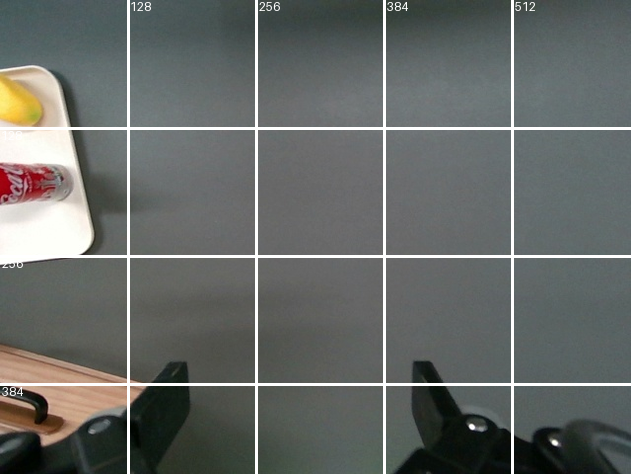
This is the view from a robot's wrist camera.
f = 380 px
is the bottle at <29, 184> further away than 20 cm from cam Yes.
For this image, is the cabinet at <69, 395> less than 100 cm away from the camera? Yes.
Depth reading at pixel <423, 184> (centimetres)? The camera is separated from pixel <423, 184> by 53.4 cm.
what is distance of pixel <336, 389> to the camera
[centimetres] From where the picture was taken, pixel <336, 389> is about 59.0 cm away.
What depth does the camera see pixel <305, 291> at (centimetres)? The camera is separated from pixel <305, 291> by 56.5 cm.
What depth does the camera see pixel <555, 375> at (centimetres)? Pixel <555, 375> has a depth from the camera of 57.7 cm.
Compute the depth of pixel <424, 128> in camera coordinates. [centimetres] Measured from the camera, pixel <424, 128> is 52.2 cm away.
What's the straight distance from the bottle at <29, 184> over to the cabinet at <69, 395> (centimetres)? A string stretched from the bottle at <29, 184> to the cabinet at <69, 395> would measure 29.6 cm.
